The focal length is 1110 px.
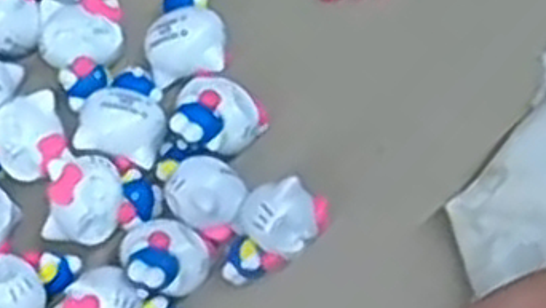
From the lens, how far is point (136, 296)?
30.6 cm

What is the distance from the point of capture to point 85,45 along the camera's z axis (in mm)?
338

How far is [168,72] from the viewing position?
1.116 feet

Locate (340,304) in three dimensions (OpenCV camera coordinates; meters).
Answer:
(0.020, 0.044, 0.329)

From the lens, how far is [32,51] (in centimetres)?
34.3

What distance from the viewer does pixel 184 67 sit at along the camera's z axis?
0.338m

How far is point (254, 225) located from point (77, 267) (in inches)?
2.15

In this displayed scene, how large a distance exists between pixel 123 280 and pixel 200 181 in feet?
0.117

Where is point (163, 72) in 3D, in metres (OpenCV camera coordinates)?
(-0.034, -0.025, 0.340)

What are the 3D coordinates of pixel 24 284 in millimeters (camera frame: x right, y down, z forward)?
(-69, 36, 307)

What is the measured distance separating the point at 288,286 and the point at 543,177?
8.1 centimetres

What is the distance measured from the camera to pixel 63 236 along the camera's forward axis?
324mm

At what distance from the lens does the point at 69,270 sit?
1.049 ft

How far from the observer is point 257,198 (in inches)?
12.43

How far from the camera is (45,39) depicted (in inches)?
13.31

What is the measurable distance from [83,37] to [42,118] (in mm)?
30

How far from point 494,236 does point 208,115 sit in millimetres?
88

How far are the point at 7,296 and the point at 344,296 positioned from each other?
0.097 metres
